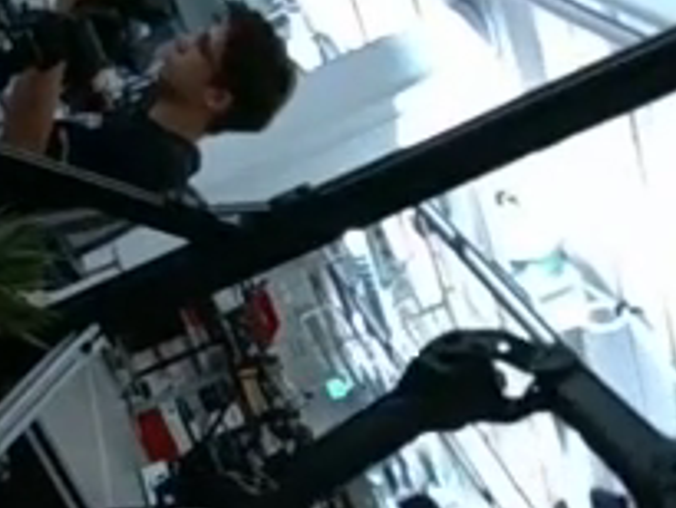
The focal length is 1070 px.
Work out how far the spot at <502, 206> is from the camera's viewpoint. Answer: Estimated at 4.72 m.
How far does the spot at <183, 268> lie from the point of view of this shot? Answer: I'd estimate 0.80 m.
How far is it from the spot at <539, 265> over to the spot at <183, 268>? Answer: The distance is about 4.05 m.
Is the spot at <539, 265> more than 6 m from where the picture was taken? Answer: nope
Which is further into the scene, the spot at <413, 206> or the spot at <123, 156>? Answer: It's the spot at <123, 156>.
